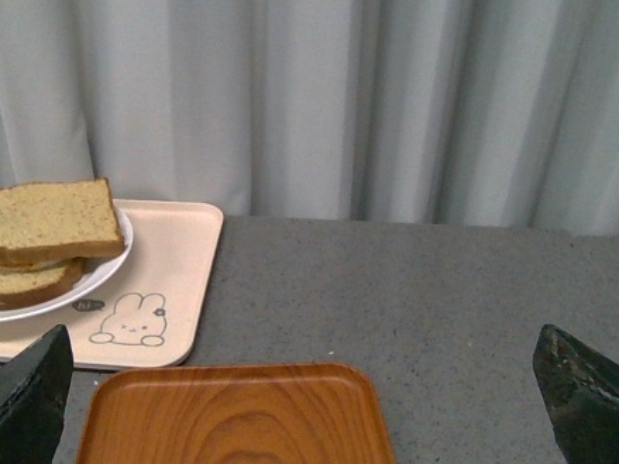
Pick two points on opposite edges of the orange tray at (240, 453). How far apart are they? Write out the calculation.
Physical span ≈ 22.2 cm
Edges: (78, 454), (392, 454)
Span in pixels = 392 - 78 = 314 px
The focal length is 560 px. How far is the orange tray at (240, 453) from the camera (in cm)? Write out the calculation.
Depth = focal length × physical span / span in pixels = 560 × 22.2 / 314 = 39.6 cm
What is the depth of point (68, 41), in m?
0.599
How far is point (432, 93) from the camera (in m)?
0.603
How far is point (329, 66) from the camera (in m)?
0.593
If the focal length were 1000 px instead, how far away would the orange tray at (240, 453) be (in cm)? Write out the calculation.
Depth = focal length × physical span / span in pixels = 1000 × 22.2 / 314 = 70.7 cm
